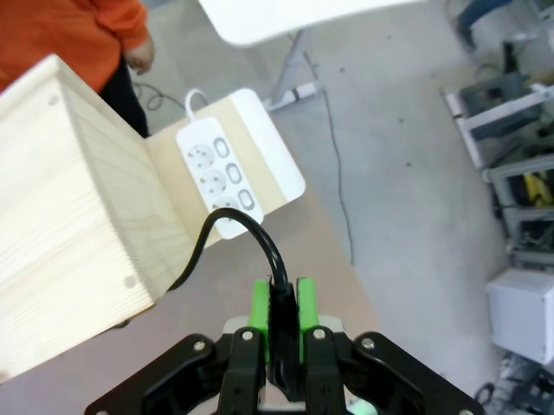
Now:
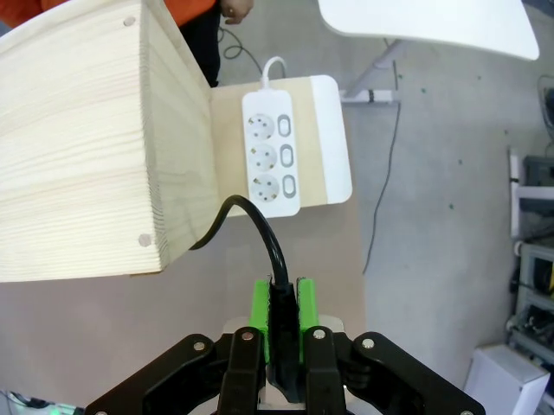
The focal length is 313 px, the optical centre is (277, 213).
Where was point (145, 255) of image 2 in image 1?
[135, 295]
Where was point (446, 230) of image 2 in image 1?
[412, 188]
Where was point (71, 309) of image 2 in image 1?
[95, 391]
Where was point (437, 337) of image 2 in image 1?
[446, 288]
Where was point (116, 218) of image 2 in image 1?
[99, 272]
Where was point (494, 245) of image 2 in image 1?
[463, 182]
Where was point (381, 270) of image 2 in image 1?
[367, 248]
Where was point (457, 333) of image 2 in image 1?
[463, 276]
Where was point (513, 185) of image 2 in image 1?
[459, 121]
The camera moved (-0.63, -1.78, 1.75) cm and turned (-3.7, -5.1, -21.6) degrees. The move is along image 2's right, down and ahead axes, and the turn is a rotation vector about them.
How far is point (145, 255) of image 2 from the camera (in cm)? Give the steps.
Match in image 1: (135, 295)
Lens distortion: too large to triangulate
Depth by eye ~ 17.1 cm
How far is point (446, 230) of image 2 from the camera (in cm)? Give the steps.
Match in image 1: (412, 188)
Lens distortion: too large to triangulate
Depth by eye ~ 148.2 cm
